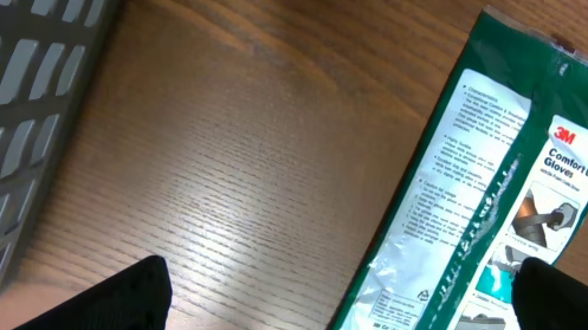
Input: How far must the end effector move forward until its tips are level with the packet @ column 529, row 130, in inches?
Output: 6.4 inches
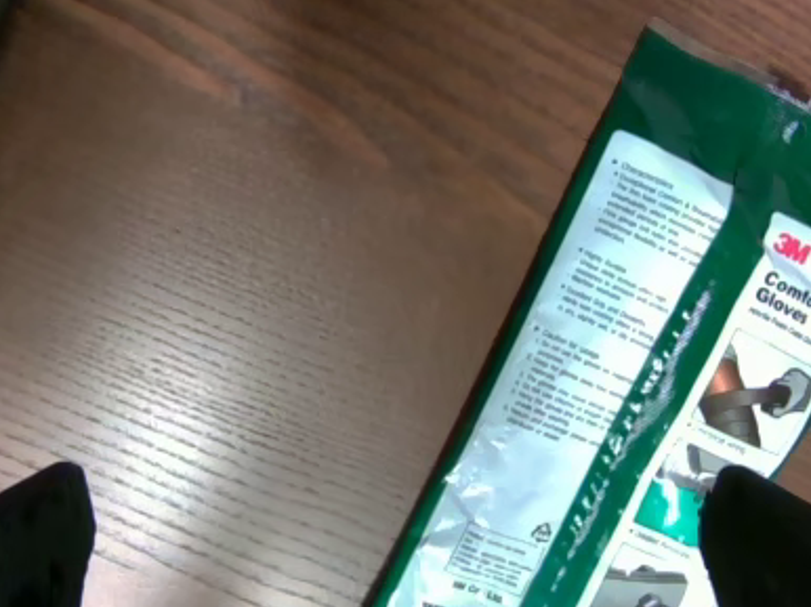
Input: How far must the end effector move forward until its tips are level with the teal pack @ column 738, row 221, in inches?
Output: 6.5 inches
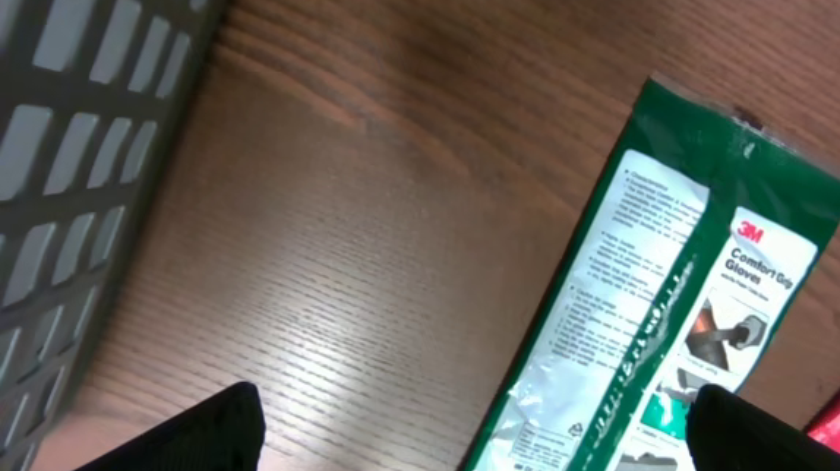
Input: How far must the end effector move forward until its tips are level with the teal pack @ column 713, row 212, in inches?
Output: 6.5 inches
